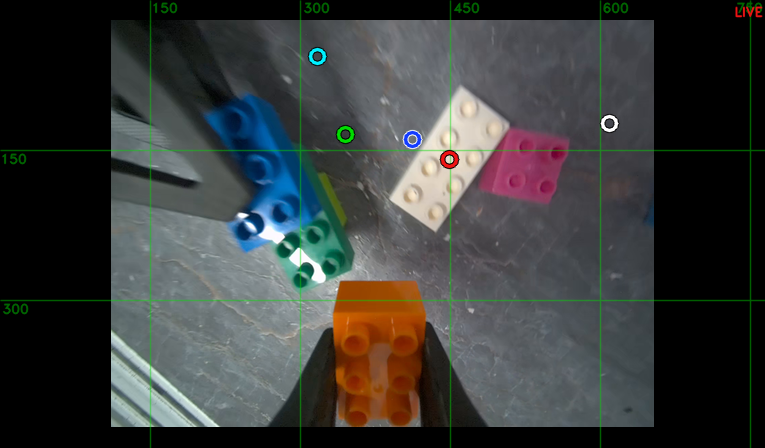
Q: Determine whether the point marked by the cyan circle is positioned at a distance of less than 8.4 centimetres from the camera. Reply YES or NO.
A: NO.
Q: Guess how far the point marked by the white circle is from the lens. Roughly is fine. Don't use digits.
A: Fourteen centimetres.
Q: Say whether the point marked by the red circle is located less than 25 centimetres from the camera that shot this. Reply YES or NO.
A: YES.
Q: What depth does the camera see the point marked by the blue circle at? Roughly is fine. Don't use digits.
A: Fourteen centimetres.
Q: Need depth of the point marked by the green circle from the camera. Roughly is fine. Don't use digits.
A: Fourteen centimetres.
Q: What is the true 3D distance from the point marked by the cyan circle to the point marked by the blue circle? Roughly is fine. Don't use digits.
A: Seven centimetres.
